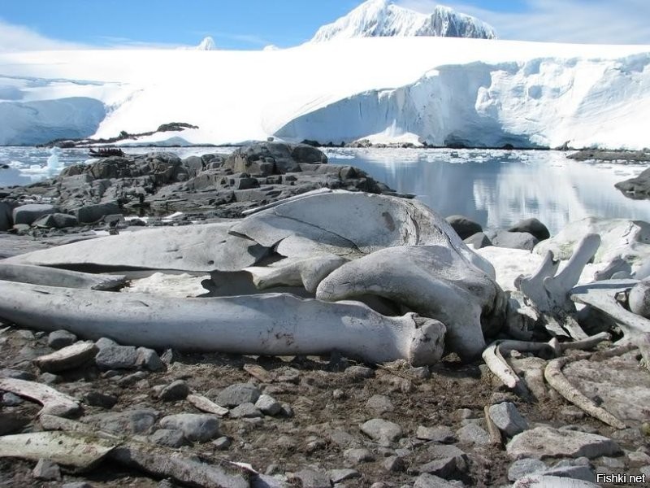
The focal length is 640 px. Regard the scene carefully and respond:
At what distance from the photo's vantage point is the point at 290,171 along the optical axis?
15.2 metres

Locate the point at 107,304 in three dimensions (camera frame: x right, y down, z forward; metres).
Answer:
(-0.93, 0.26, 2.73)

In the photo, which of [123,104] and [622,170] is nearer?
[622,170]

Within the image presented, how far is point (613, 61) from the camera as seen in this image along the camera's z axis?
33219 mm

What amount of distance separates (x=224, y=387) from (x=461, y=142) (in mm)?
36394

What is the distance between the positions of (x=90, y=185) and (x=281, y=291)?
11.0 metres

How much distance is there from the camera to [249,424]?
2057mm

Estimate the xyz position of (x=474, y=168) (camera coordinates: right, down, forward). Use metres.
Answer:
(5.34, -2.69, 22.92)

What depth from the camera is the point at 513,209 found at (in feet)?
41.8

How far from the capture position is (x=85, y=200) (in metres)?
11.4

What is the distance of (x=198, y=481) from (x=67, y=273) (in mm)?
1921

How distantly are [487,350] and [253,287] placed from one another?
45.9 inches

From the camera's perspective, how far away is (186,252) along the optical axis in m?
3.45

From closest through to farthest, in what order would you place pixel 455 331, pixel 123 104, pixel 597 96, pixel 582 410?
pixel 582 410, pixel 455 331, pixel 597 96, pixel 123 104

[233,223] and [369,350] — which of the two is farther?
[233,223]

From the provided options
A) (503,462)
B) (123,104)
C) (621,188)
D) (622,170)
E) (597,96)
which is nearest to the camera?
(503,462)

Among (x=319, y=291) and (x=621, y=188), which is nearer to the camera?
(x=319, y=291)

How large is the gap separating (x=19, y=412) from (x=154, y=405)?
41 centimetres

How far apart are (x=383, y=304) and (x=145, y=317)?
1.09 meters

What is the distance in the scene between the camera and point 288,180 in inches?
533

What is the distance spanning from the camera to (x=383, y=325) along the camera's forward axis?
2688 millimetres

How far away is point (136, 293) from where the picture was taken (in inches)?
114

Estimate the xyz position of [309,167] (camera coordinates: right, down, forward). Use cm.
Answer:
(-36, -184, 1531)
